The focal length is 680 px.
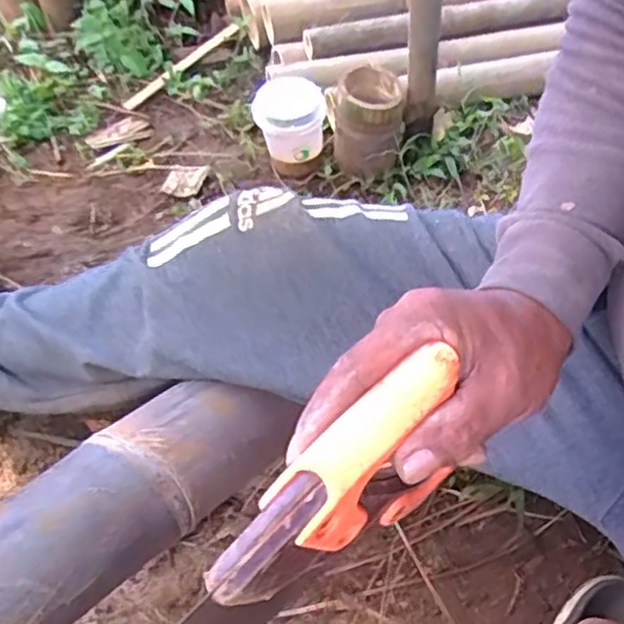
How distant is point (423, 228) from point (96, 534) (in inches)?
12.18

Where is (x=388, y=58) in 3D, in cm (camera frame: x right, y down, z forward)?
(11.3, -35.6, 100.6)

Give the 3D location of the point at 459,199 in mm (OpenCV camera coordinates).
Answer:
(196, -146, 892)

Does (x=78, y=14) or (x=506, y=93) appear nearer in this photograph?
(x=506, y=93)

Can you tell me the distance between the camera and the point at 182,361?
21.55 inches

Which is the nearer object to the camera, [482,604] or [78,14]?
[482,604]

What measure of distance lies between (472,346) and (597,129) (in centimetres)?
14.7

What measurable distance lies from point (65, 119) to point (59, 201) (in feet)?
0.509

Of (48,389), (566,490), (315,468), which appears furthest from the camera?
(48,389)

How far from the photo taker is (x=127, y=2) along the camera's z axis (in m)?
1.126

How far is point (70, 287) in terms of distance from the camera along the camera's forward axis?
0.622 metres

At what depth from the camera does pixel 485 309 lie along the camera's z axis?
0.301 m

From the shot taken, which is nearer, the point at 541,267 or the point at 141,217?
the point at 541,267

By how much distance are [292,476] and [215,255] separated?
0.954ft

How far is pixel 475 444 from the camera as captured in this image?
0.916ft

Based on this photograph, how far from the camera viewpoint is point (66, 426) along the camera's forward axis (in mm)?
704

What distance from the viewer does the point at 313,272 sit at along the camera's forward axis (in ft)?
1.629

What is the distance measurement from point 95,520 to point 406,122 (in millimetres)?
659

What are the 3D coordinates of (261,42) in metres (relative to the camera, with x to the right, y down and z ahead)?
(-0.068, -0.397, 1.090)

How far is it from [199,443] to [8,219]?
0.561 metres

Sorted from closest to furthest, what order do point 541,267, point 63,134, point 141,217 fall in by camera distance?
point 541,267
point 141,217
point 63,134

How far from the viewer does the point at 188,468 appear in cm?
49.4

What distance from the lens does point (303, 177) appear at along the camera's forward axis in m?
0.935
